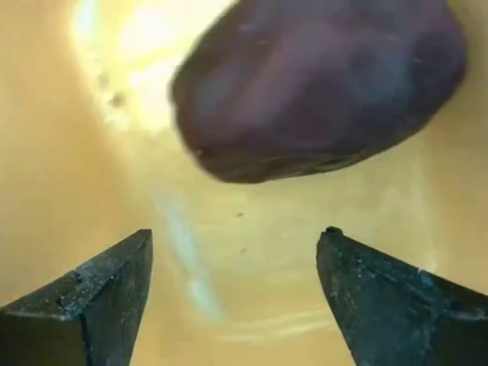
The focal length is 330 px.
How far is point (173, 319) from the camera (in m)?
0.150
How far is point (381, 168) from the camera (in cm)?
12.7
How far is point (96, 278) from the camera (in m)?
0.069
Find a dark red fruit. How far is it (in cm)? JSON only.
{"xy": [321, 86], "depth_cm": 8.1}
